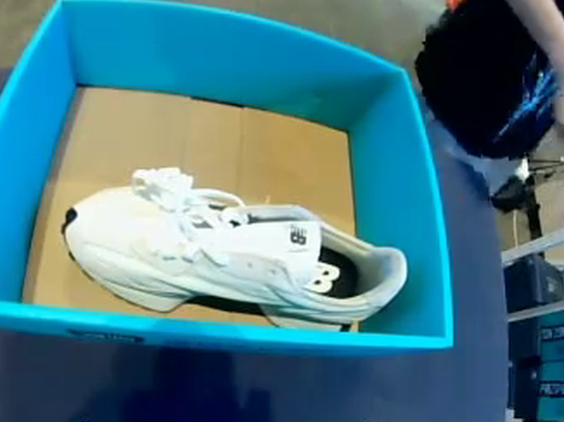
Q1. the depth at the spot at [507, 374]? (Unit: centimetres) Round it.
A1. 47 centimetres

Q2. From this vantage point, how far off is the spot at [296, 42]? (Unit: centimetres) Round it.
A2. 36 centimetres

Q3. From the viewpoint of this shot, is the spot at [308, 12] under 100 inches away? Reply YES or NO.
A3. YES

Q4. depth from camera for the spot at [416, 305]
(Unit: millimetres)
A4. 311 millimetres

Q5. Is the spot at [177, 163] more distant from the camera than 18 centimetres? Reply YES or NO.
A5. YES

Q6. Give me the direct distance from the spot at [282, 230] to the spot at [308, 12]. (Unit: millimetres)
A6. 2129 millimetres

